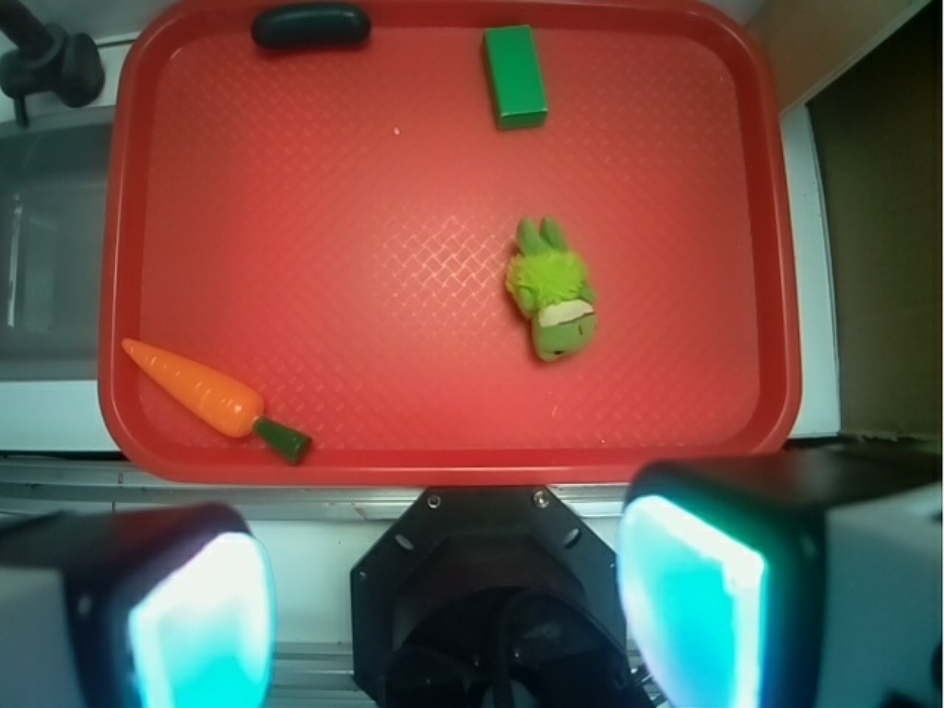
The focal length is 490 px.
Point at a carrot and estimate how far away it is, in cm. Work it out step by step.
Position in the image: (214, 397)
Opposite edges: (200, 417), (226, 374)
Apparent size = √((226 - 200)² + (417 - 374)²) = 50 px
Real size ≈ 2.6 cm
Depth = focal length · real size / apparent size = 490 · 2.6 / 50 = 25.5 cm
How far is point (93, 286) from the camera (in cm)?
28.0
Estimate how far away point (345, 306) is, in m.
0.283
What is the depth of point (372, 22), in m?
0.293
